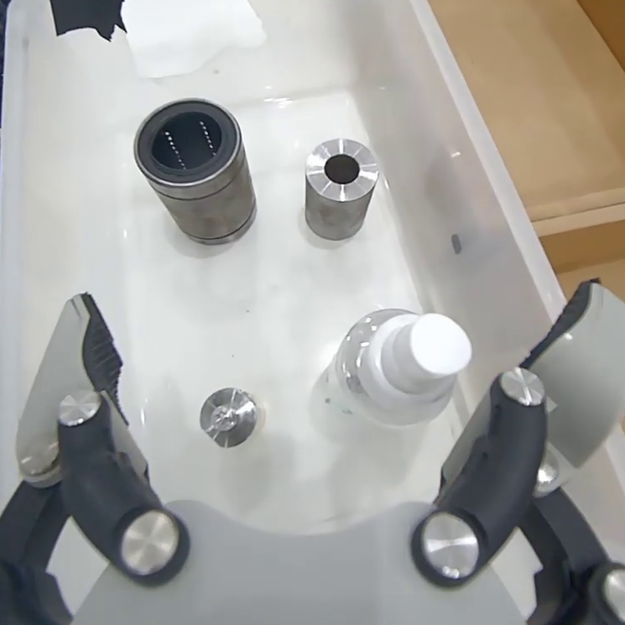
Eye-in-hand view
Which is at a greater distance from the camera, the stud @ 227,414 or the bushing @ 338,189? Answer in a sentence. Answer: Comparing the stud @ 227,414 with the bushing @ 338,189, the object at greater depth is the bushing.
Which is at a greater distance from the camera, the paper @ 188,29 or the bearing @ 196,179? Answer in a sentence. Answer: Comparing the paper @ 188,29 with the bearing @ 196,179, the object at greater depth is the paper.
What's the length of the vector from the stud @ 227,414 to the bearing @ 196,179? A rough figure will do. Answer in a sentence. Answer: In the real scene, the stud @ 227,414 and the bearing @ 196,179 are separated by 0.11 m, point to point.
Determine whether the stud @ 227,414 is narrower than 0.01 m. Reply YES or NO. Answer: NO
